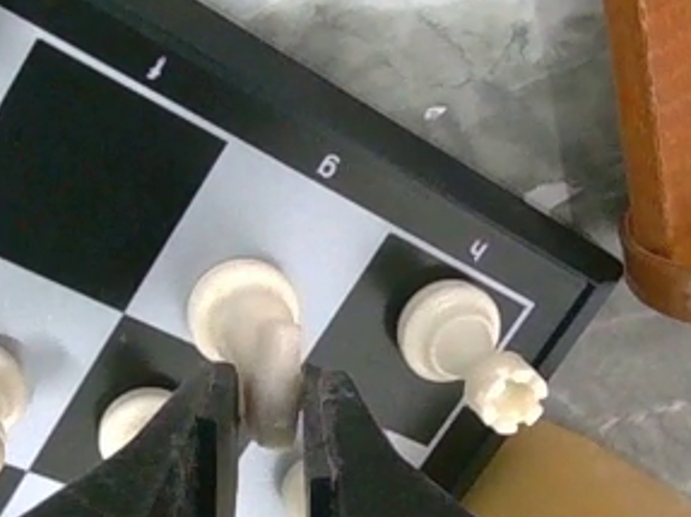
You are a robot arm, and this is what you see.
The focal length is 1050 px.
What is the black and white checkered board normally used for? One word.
chess
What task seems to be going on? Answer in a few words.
gripping a chess piece
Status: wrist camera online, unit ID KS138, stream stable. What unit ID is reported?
The reported unit ID is KS138.
How far does pixel 174,470 sit from the corner rook @ 468,342? In m, please.
0.085 m
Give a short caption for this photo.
Gripper over a chessboard corner
Which one's further back, the corner rook @ 468,342 or pixel 174,470?
the corner rook @ 468,342
What's the range from the camera to pixel 444,436? In m, please.
0.192 m
